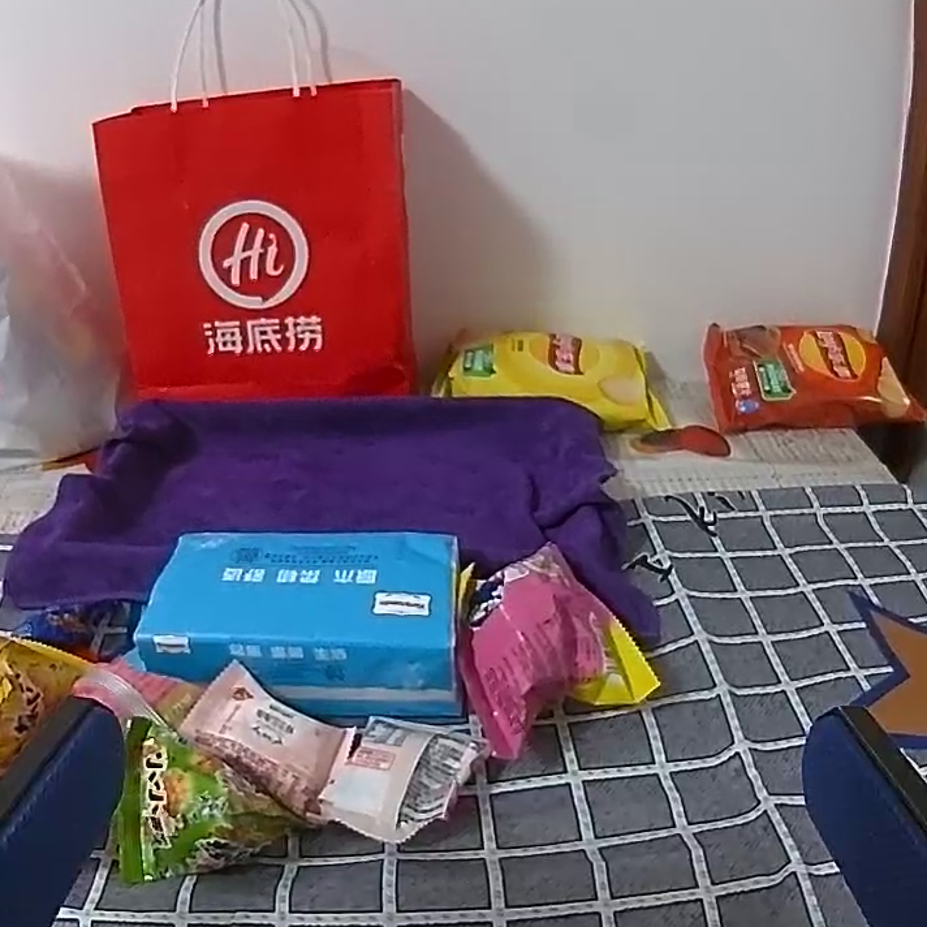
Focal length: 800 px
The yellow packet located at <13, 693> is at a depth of 30.7 cm.
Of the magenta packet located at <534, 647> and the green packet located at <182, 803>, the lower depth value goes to the green packet.
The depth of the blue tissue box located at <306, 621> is 36.3 cm.
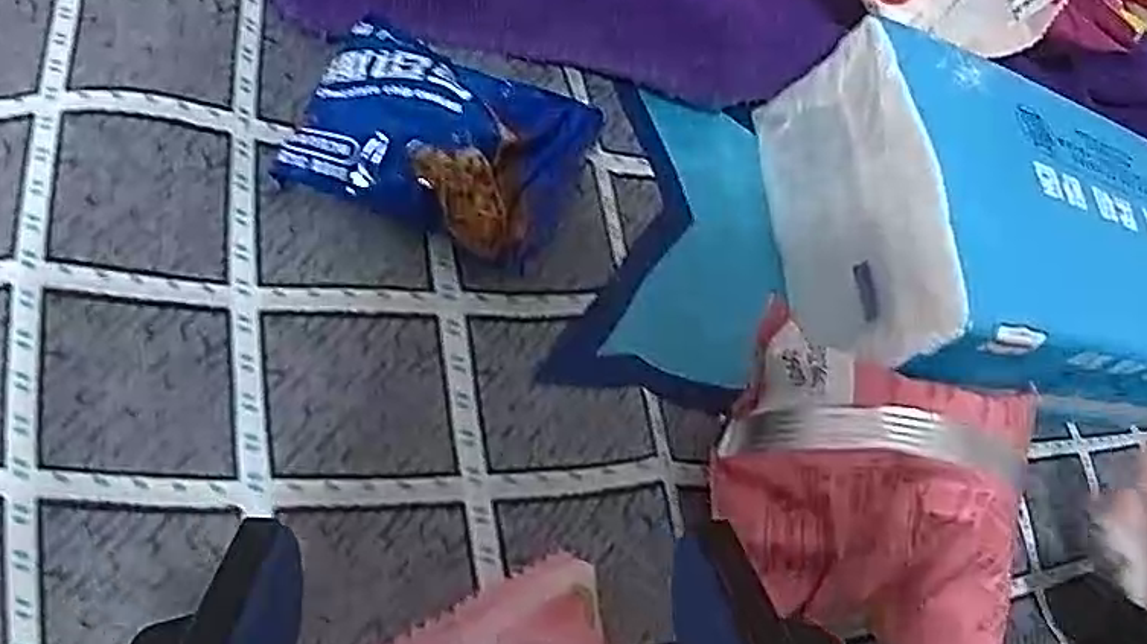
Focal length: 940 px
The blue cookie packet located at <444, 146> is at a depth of 19.1 cm.
